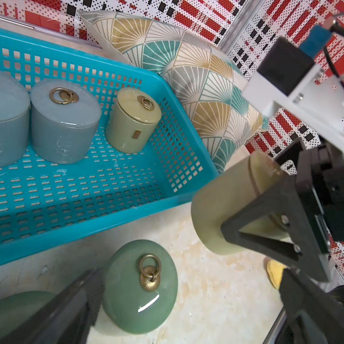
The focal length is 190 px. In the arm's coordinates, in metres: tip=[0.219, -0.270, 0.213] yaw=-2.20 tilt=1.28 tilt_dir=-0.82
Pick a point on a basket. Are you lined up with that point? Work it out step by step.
Basket: pixel (31, 190)
Going straight down, the gripper lands at: (114, 315)
Gap right in the picture ≈ -0.122 m
Gap up in the picture ≈ 0.128 m
Picture right, in the arm's axes = (cos(yaw), sin(yaw)) = (cos(-2.20), sin(-2.20)) = (-0.589, -0.808)
Picture up, in the arm's axes = (-sin(yaw), cos(yaw)) = (0.808, -0.589)
Move = gap right * picture right + gap up * picture up = -0.122 * (-0.589, -0.808) + 0.128 * (0.808, -0.589) = (0.175, 0.023) m
Goal = tip + move = (0.219, -0.270) + (0.175, 0.023) = (0.394, -0.247) m
Distance to move = sqrt(0.175^2 + 0.023^2) = 0.177 m
Lined up (within 0.02 m)? 0.177 >= 0.02, so no
